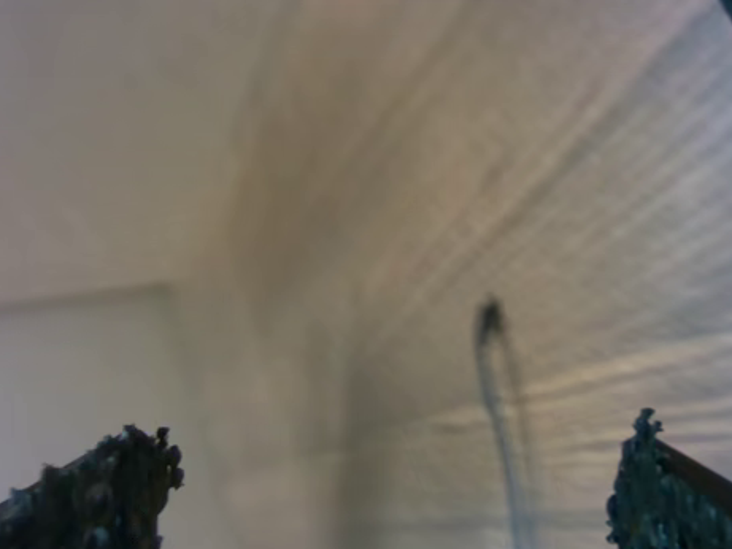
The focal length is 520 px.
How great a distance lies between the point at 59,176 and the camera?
0.60 meters

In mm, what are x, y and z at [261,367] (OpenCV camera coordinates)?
(-131, 117, 661)

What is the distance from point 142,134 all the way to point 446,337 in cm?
41.9

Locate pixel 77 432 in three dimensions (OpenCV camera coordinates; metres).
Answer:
(-0.480, 0.263, 0.886)

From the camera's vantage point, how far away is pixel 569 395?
0.27 m

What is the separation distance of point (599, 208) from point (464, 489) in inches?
8.75

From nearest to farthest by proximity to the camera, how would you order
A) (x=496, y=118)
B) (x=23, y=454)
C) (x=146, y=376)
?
(x=496, y=118) < (x=23, y=454) < (x=146, y=376)

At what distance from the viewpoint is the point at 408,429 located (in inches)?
15.96

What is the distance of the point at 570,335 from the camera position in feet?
0.87

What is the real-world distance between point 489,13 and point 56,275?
0.78m

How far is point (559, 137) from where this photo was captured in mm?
253

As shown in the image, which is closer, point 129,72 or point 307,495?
point 129,72

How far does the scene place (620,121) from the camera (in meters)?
0.23

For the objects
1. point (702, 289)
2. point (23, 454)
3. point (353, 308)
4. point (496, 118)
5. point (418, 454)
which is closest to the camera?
point (702, 289)

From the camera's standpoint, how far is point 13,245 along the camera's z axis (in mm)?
701

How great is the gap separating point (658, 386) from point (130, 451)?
22.6 centimetres

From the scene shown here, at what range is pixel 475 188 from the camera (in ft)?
1.00

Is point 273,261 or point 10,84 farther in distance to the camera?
point 273,261

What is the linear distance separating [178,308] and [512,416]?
799mm

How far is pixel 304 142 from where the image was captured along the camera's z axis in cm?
47.6

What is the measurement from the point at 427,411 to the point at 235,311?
0.40m

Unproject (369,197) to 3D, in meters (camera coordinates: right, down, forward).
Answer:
(0.003, -0.060, 0.403)
